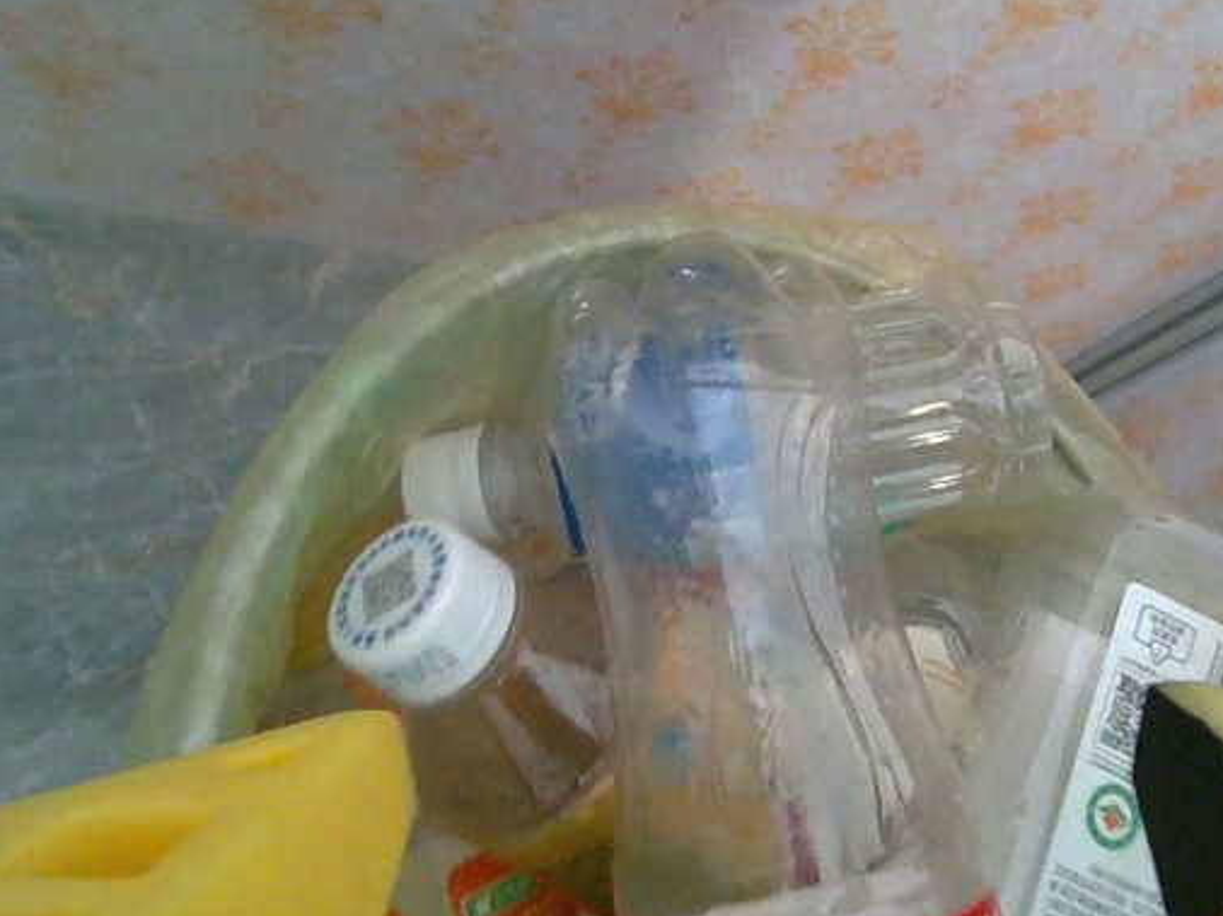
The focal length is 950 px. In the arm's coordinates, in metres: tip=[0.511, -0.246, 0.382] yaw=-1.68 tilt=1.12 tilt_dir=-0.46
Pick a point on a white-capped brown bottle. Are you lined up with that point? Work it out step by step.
White-capped brown bottle: pixel (453, 646)
Where the gripper would land, going straight down: (218, 905)
Offset right in the picture ≈ -0.007 m (as if seen from straight overhead; perspective puts the point's pixel right of the landing spot)
Offset up in the picture ≈ 0.029 m
Picture right, in the arm's axes = (cos(yaw), sin(yaw)) = (cos(-1.68), sin(-1.68)) = (-0.109, -0.994)
Picture up, in the arm's axes = (-sin(yaw), cos(yaw)) = (0.994, -0.109)
Move = offset right × picture right + offset up × picture up = -0.007 × (-0.109, -0.994) + 0.029 × (0.994, -0.109) = (0.030, 0.004) m
New position = tip + move = (0.511, -0.246) + (0.030, 0.004) = (0.541, -0.242) m
Length of the move = √(0.030² + 0.004²) = 0.030 m
Lined up (within 0.02 m)? 0.030 ≥ 0.02, so no
